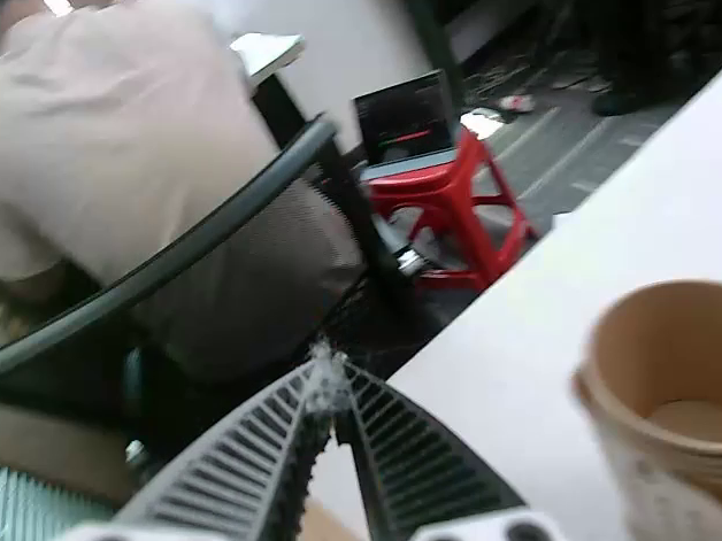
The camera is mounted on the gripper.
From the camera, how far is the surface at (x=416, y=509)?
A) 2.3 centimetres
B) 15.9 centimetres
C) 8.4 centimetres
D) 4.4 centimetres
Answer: C
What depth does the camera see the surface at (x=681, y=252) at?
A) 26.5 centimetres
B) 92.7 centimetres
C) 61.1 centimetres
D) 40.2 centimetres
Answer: D
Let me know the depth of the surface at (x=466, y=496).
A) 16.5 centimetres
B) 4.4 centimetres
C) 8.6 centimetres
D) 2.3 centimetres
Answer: C
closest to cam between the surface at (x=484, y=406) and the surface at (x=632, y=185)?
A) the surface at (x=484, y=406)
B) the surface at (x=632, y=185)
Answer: A
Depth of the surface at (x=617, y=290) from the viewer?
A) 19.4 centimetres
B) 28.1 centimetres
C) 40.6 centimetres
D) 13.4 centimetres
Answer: C
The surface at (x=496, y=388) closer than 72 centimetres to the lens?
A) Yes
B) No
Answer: A
